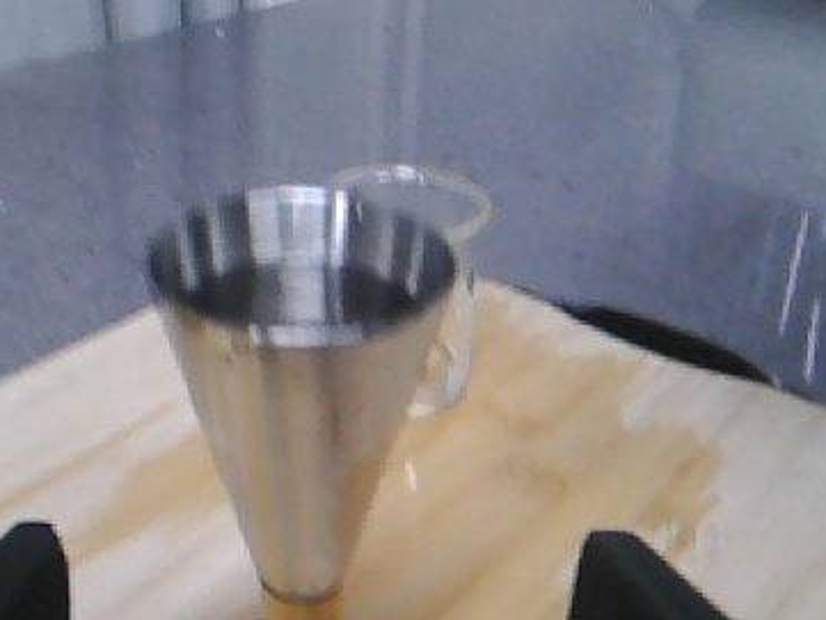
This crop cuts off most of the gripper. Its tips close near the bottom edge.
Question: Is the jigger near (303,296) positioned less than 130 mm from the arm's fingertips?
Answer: yep

